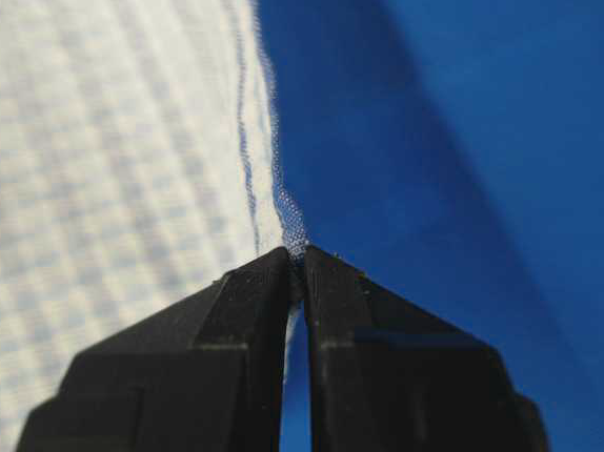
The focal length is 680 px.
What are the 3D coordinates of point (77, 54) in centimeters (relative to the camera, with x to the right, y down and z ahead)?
(-8.8, -6.8, 27.0)

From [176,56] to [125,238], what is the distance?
0.242 ft

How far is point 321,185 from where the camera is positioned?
26.8cm

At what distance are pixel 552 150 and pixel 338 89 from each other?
8.7cm

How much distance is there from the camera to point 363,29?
0.289 m

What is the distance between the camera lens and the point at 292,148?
274 mm

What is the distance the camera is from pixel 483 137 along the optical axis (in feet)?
0.879

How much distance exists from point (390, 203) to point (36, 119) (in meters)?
0.141

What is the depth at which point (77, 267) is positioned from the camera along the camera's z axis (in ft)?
0.830

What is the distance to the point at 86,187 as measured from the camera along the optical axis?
0.850 ft

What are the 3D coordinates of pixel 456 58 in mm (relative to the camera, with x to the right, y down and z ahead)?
(63, -68, 280)

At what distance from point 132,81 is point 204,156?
0.042 meters

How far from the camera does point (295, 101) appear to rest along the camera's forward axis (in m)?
0.281

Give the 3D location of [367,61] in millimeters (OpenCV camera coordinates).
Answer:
(27, -68, 284)

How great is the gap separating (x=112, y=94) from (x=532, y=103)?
164 mm

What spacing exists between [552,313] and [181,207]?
0.459 ft

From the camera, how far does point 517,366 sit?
9.34 inches

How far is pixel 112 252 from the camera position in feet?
0.832
